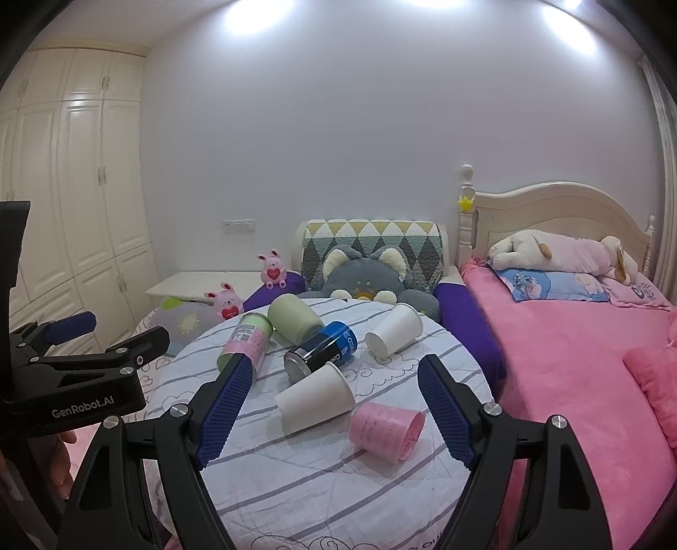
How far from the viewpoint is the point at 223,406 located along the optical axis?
85 millimetres

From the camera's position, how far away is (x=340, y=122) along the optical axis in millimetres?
1087

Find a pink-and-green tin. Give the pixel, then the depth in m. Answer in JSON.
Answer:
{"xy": [248, 345], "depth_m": 0.370}

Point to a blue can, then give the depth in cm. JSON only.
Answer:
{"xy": [322, 351], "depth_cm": 36.2}

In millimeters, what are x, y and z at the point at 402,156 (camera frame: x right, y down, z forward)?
(323, -633, 1096)

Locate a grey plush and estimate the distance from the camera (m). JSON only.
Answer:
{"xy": [364, 275], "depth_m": 1.024}

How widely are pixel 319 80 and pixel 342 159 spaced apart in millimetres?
463

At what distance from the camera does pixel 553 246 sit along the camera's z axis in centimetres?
88.4

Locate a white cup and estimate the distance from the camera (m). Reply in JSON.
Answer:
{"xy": [315, 398], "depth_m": 0.282}

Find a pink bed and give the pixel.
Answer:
[571, 360]

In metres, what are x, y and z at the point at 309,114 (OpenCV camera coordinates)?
(-0.126, -0.889, 1.098)

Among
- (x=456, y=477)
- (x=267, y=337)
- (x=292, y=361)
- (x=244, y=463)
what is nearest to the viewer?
(x=456, y=477)

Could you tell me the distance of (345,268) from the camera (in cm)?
105.6

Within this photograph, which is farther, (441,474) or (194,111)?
(194,111)

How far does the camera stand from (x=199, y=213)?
1.478 meters

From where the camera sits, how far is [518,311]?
752mm

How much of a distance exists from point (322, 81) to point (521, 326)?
4.537ft

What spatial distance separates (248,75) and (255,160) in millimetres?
552

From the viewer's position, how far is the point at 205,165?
1331 mm

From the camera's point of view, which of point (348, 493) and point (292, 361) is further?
point (292, 361)

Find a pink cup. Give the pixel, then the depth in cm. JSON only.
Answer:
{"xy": [387, 430], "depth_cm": 22.9}

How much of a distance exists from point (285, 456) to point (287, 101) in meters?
1.452

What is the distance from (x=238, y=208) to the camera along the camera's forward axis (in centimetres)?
140.3
